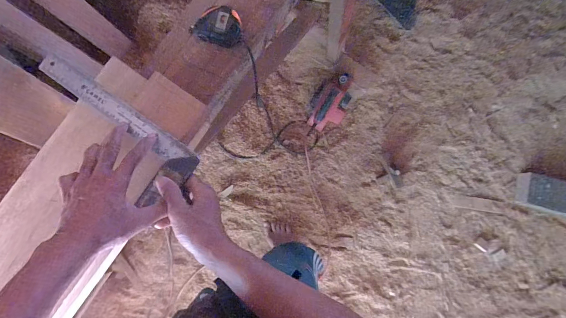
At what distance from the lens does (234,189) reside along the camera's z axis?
1232 mm

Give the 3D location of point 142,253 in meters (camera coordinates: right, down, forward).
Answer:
(-0.549, 0.371, 1.183)

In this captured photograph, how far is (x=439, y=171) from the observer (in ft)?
4.03

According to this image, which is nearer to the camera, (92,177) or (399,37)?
(92,177)

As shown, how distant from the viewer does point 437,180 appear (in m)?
1.22

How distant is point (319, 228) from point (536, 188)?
2.766ft

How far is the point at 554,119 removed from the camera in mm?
1214

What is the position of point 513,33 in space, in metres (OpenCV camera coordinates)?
(0.948, -0.515, 1.245)

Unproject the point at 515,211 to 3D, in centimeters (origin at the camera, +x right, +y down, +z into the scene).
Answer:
(93.2, 20.9, 121.3)

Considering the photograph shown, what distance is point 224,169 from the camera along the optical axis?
1221 millimetres

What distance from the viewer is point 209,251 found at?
387 mm

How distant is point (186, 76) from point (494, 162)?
1.23 metres

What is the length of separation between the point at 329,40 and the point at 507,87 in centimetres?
75.4

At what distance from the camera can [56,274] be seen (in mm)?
313

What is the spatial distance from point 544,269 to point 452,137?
1.951 feet

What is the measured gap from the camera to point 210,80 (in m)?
0.56

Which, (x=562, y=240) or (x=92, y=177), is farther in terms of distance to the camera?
(x=562, y=240)

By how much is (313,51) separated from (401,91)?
40.3cm

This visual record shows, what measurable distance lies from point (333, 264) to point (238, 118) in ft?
2.30

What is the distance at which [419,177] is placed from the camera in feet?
4.05
